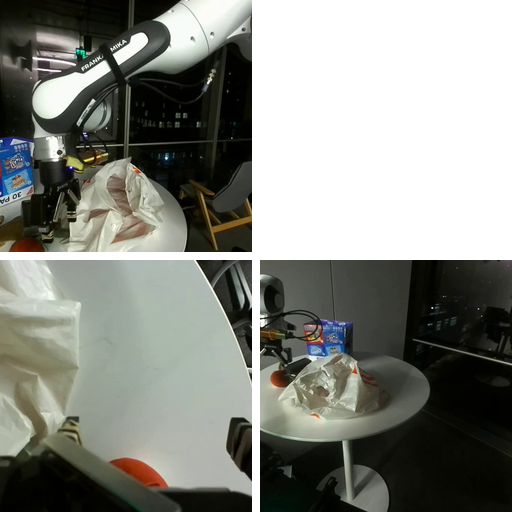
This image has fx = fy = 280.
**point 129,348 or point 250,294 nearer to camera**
Point 129,348.

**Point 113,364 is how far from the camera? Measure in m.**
0.267m from the camera.

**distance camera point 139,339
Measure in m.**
Roughly 0.269m from the viewpoint.

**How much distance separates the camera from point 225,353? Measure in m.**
Somewhere near 0.290m.

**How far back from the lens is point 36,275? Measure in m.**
It's 0.241m away.

